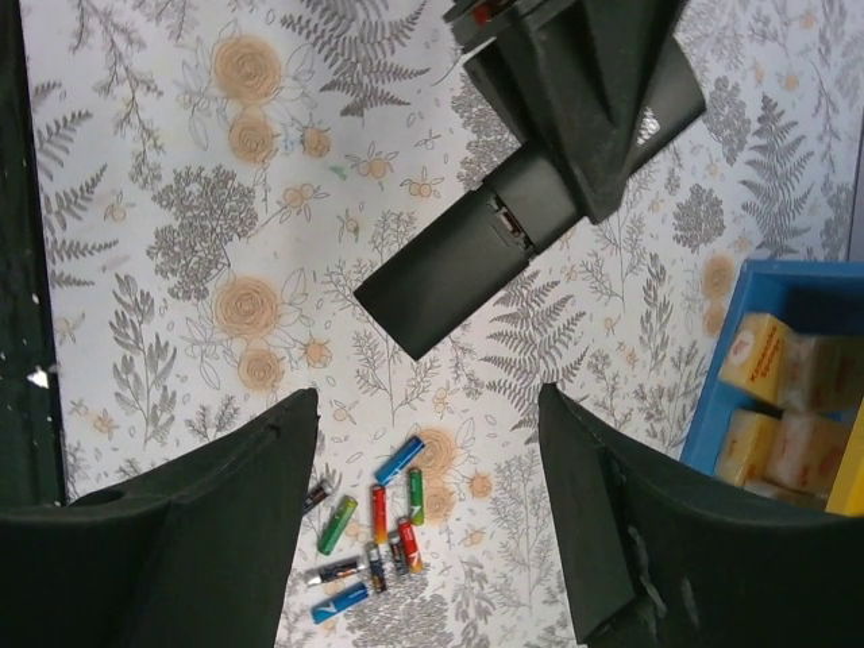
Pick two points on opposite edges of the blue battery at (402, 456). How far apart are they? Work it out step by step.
Physical size ~ 4.4 cm
Endpoints: (378, 482), (420, 439)
Apparent size = sqrt((420 - 378)**2 + (482 - 439)**2) = 60 px
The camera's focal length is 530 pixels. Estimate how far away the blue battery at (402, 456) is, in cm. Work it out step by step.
Depth = focal length * physical size / apparent size = 530 * 4.4 / 60 = 38.9 cm
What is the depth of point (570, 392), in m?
0.45
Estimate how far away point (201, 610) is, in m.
0.07
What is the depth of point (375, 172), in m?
0.36
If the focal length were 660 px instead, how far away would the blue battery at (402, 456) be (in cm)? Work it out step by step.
Depth = focal length * physical size / apparent size = 660 * 4.4 / 60 = 48.4 cm
